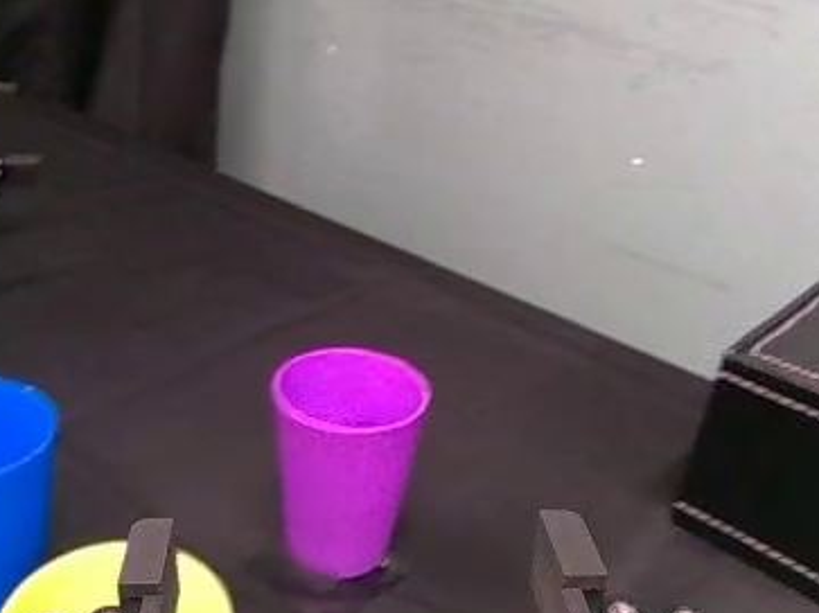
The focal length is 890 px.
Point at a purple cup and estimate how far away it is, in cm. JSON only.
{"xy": [353, 406], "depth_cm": 39.8}
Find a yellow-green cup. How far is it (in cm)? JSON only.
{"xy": [73, 584], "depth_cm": 26.6}
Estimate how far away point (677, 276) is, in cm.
81.0
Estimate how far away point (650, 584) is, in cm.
38.5
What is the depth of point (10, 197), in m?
0.737
